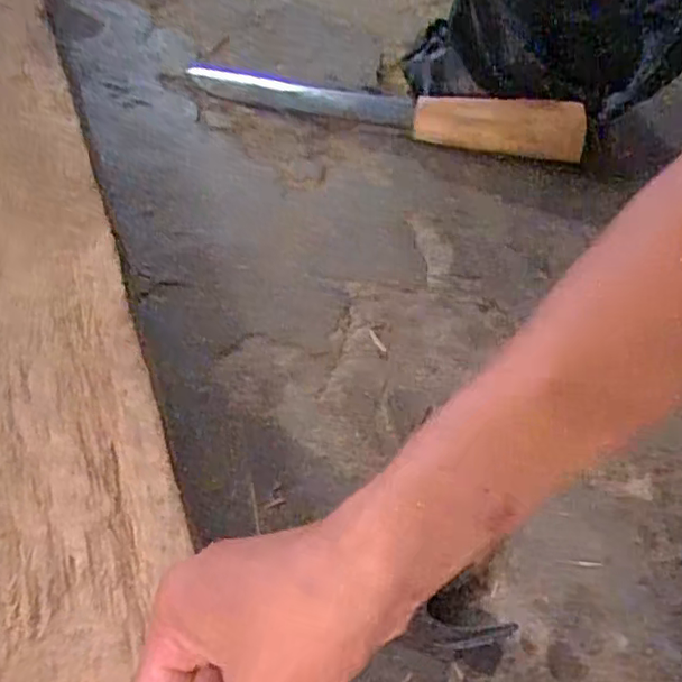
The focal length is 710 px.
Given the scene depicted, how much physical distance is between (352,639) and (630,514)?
236mm

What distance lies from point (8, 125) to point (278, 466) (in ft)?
0.960

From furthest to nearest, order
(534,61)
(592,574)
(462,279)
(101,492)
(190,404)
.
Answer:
(534,61) → (462,279) → (190,404) → (592,574) → (101,492)

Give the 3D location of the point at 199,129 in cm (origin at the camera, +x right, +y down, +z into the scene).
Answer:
(-11.3, -16.9, 56.7)

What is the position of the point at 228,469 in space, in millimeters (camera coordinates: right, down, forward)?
(-65, 74, 408)

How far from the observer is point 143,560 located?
33.0 centimetres

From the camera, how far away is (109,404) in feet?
1.219

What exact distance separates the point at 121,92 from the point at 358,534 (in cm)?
47.4

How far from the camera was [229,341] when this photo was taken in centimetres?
45.8

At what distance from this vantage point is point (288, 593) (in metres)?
0.233

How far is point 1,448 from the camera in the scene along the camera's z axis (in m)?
0.355

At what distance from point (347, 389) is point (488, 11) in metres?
0.361

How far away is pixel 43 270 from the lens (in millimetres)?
415

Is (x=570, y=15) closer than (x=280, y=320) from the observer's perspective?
No

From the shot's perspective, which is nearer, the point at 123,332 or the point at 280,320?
the point at 123,332

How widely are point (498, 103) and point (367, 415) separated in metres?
0.270

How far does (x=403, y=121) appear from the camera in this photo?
1.846 feet

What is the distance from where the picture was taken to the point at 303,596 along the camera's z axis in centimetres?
23.1

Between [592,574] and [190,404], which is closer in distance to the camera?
[592,574]

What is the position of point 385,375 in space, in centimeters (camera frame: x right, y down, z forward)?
(2.8, 2.2, 45.1)

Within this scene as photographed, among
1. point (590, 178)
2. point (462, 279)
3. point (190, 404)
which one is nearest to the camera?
point (190, 404)

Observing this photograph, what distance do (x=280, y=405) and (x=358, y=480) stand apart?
0.068 m

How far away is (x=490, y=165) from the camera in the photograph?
1.809 ft
